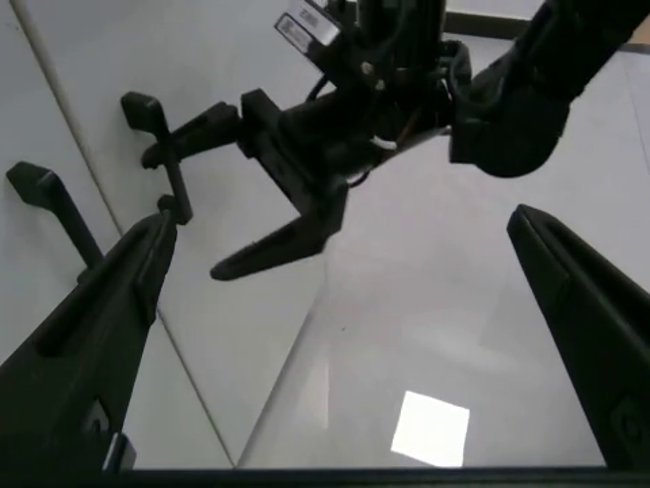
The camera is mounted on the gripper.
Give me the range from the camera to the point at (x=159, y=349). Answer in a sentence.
It's 15.9 in away.
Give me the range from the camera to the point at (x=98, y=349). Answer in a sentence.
It's 3.2 in away.
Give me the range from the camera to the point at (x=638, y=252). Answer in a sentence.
It's 41.0 in away.
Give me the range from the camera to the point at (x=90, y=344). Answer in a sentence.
It's 3.2 in away.
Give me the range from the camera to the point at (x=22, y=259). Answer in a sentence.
It's 9.8 in away.
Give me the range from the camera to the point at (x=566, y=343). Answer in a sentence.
It's 4.1 in away.
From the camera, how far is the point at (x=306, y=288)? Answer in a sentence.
It's about 32.3 in away.
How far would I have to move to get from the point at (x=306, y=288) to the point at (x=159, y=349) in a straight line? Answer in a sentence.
It's about 17.1 in.
